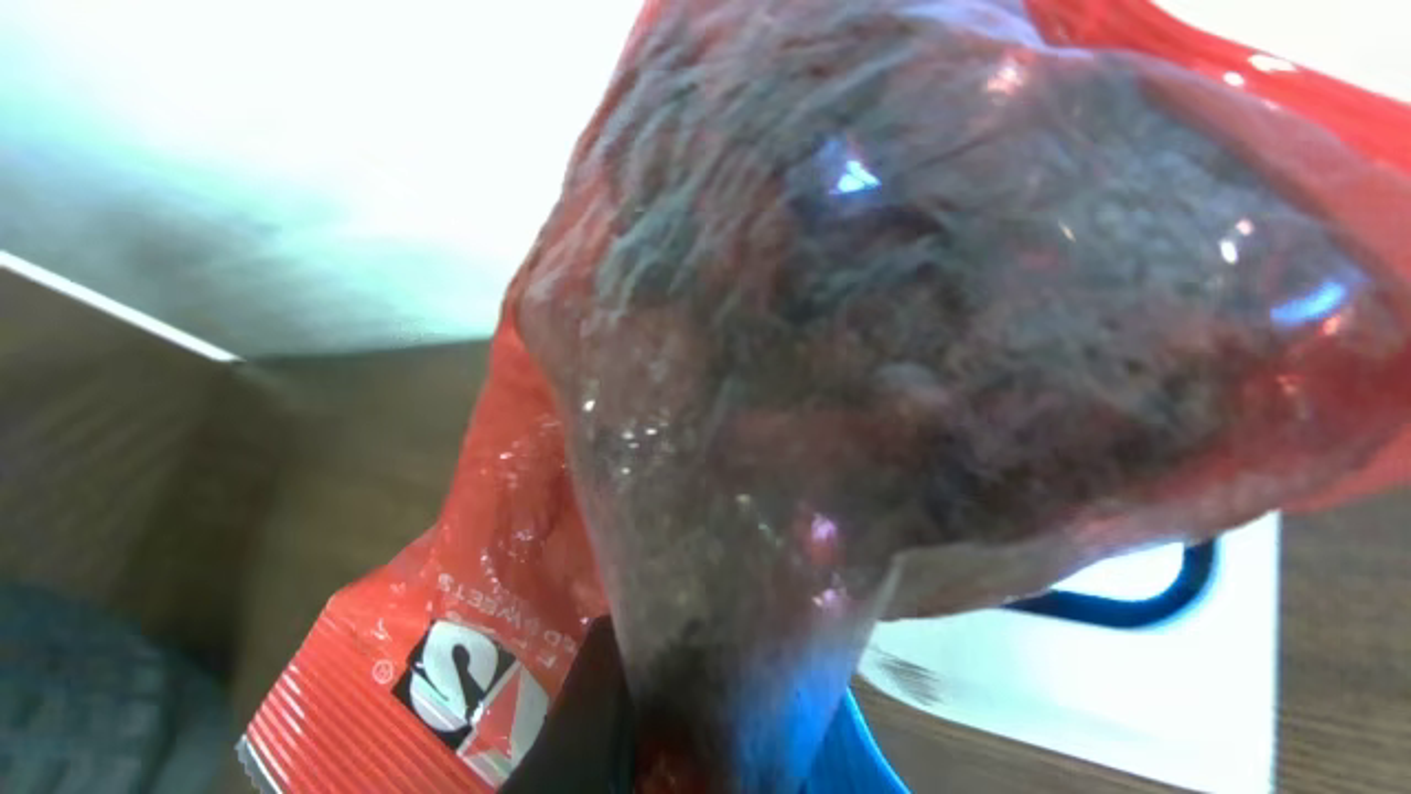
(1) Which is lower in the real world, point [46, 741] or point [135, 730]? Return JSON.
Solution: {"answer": "point [135, 730]"}
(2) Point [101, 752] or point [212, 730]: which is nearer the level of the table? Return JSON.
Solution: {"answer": "point [212, 730]"}
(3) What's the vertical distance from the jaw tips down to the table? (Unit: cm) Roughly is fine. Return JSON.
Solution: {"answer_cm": 14}
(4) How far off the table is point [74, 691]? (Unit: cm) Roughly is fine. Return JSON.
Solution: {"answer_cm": 7}
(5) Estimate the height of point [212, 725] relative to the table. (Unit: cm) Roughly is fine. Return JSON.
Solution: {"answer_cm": 0}
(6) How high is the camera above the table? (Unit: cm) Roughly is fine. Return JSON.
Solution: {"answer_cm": 22}
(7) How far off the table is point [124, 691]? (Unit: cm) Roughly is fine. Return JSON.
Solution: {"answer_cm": 5}
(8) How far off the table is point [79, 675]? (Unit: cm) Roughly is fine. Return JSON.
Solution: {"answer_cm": 7}
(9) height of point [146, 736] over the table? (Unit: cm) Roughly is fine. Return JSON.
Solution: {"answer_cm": 3}
